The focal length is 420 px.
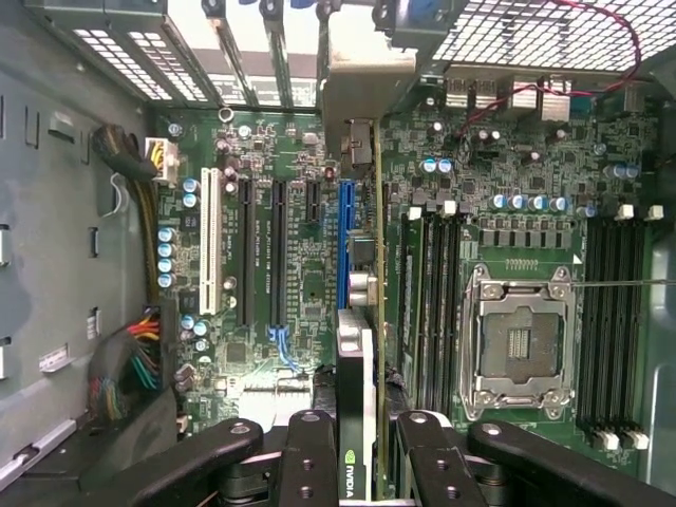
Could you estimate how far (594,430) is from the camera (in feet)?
0.880

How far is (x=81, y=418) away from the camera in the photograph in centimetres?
18.3

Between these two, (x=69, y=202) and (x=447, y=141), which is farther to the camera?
(x=447, y=141)

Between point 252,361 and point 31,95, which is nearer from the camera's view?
point 31,95

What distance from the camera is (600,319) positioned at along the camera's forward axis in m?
0.273

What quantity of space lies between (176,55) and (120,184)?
0.238ft

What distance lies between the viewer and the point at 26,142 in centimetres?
14.9

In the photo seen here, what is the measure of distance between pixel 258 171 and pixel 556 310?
0.691 ft

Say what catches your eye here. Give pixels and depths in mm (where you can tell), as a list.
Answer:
- gpu (356,390)
- CPU socket (519,338): 270 mm
- motherboard (297,275): 261 mm

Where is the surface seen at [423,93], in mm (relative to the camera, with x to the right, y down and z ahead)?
(52, -100, 252)

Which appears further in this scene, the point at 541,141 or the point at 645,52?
the point at 541,141

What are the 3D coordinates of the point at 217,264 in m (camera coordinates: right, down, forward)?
(-0.072, 0.004, 0.249)

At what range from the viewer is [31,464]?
0.488 feet

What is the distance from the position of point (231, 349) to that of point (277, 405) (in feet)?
0.148

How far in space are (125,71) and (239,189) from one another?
0.084 meters

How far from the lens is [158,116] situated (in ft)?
0.824

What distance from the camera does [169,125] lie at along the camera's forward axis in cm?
25.2

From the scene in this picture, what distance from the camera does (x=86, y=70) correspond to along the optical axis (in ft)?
0.603
